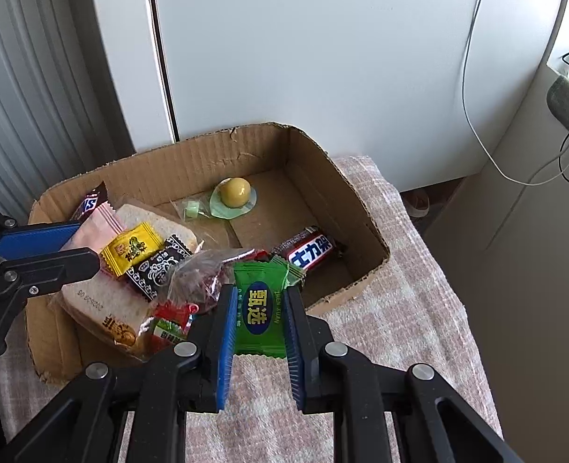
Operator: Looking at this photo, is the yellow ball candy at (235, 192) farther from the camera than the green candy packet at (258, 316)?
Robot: Yes.
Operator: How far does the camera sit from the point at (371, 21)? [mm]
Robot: 208 millimetres.
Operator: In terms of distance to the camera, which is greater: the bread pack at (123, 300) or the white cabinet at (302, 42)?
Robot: The white cabinet.
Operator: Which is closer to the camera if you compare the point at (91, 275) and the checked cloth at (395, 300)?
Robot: The point at (91, 275).
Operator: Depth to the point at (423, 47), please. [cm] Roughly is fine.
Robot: 24 centimetres.
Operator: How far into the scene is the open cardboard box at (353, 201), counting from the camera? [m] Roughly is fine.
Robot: 0.22 metres.
